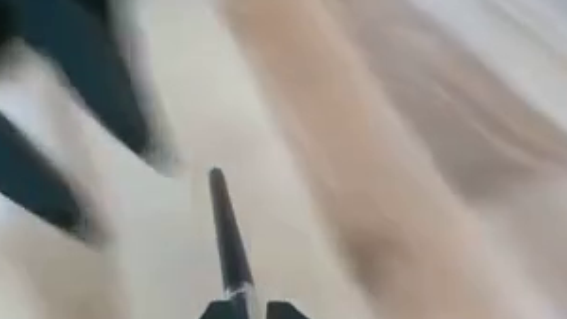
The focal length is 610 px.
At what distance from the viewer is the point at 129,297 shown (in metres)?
0.242

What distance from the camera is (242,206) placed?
0.247 meters

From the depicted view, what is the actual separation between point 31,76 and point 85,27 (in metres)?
0.283

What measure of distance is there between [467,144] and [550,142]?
0.99 inches

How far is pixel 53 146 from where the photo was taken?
32.4 centimetres

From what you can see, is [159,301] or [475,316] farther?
[159,301]

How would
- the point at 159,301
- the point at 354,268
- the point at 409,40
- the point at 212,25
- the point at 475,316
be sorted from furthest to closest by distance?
the point at 212,25 > the point at 409,40 > the point at 159,301 > the point at 354,268 > the point at 475,316

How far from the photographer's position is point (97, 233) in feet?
0.889

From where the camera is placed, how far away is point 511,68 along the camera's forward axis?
0.235 m

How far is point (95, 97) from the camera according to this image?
0.411 ft

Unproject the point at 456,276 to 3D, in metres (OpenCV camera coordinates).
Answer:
(0.052, 0.037, 0.197)

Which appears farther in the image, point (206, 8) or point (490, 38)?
point (206, 8)

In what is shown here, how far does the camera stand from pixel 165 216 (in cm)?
26.0

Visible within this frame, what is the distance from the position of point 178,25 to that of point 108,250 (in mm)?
137

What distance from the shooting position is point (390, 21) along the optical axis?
0.273 m

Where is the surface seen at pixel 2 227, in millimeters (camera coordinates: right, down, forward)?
(-147, 35, 303)

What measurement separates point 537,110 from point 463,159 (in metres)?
0.028
